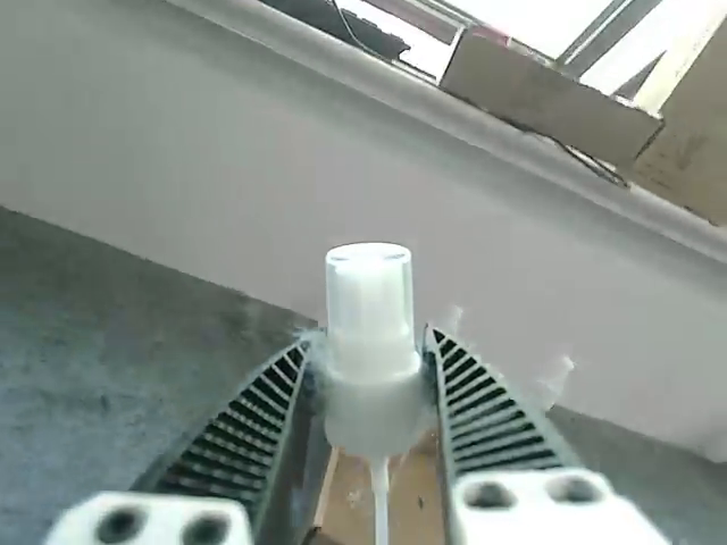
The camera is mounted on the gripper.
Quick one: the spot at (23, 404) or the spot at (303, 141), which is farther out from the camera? the spot at (303, 141)
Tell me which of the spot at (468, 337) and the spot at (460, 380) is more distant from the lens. the spot at (468, 337)
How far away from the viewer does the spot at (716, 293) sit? 56.0cm
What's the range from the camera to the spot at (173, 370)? 41.7cm
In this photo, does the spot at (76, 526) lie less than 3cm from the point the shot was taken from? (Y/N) N
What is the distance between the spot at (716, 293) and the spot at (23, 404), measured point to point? 64.9cm
